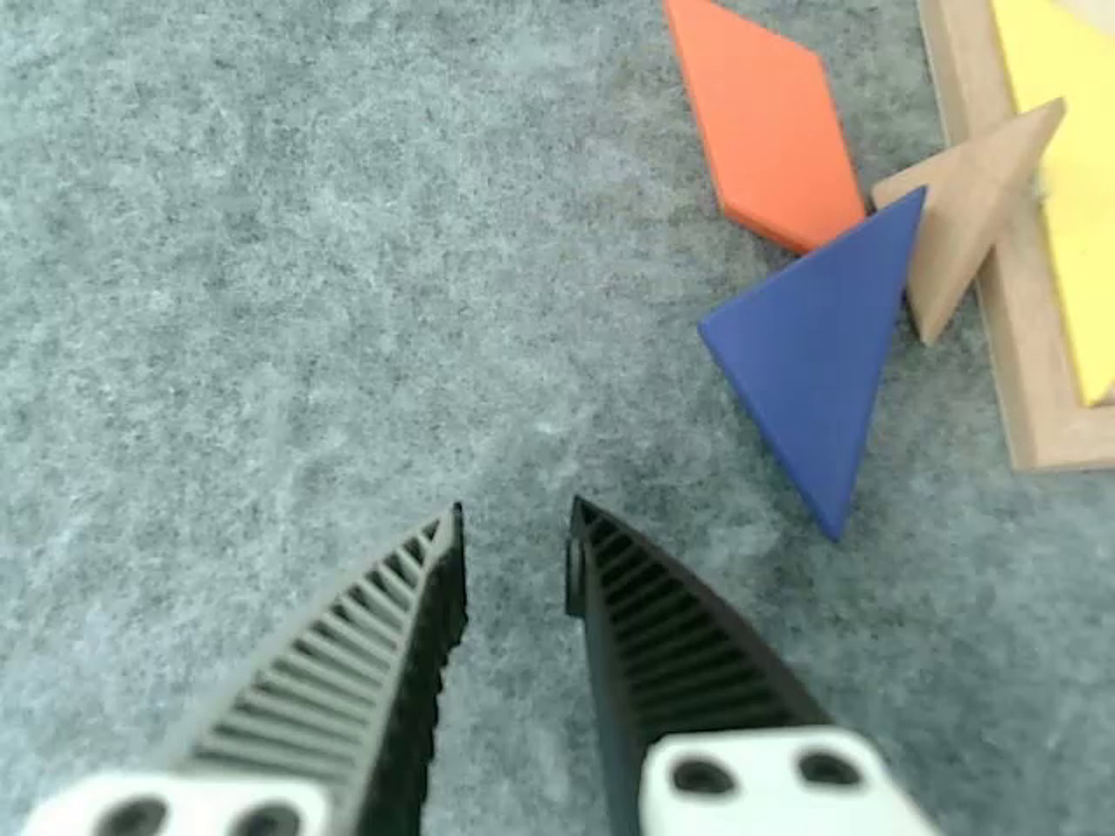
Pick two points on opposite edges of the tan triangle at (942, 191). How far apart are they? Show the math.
Actual span ≈ 2.1 cm
Edges: (906, 170), (1001, 226)
Span in pixels = sqrt((1001 - 906)^2 + (226 - 170)^2) = 110 px
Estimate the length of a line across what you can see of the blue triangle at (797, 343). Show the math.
Actual span ≈ 3.3 cm
Edges: (703, 320), (882, 364)
Span in pixels = sqrt((882 - 703)^2 + (364 - 320)^2) = 184 px
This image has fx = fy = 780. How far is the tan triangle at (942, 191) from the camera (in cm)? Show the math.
Depth = focal length * actual span / span in pixels = 780 * 2.1 / 110 = 14.9 cm
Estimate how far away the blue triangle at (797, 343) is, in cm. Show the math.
Depth = focal length * actual span / span in pixels = 780 * 3.3 / 184 = 14.0 cm
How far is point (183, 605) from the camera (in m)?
0.150
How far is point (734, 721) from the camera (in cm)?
8.3
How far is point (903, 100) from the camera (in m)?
0.168
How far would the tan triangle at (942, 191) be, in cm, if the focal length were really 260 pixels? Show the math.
Depth = focal length * actual span / span in pixels = 260 * 2.1 / 110 = 5.0 cm
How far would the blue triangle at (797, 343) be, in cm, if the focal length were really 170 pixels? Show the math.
Depth = focal length * actual span / span in pixels = 170 * 3.3 / 184 = 3.0 cm
